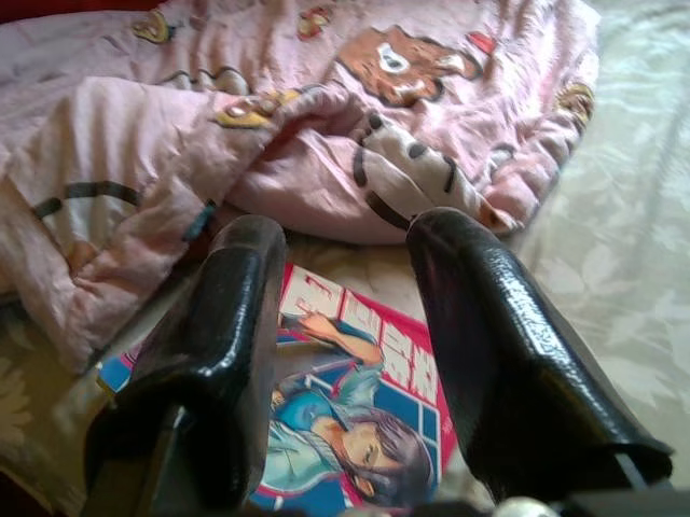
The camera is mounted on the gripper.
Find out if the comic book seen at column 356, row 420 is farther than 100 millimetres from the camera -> Yes
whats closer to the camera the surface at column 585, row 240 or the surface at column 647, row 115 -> The surface at column 585, row 240
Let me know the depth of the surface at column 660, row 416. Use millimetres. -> 258 millimetres
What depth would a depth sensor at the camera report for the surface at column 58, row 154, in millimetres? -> 307 millimetres
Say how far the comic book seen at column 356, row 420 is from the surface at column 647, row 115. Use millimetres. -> 505 millimetres
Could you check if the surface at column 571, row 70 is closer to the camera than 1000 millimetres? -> Yes
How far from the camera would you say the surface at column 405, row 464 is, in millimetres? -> 230 millimetres
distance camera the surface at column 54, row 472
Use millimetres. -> 284 millimetres
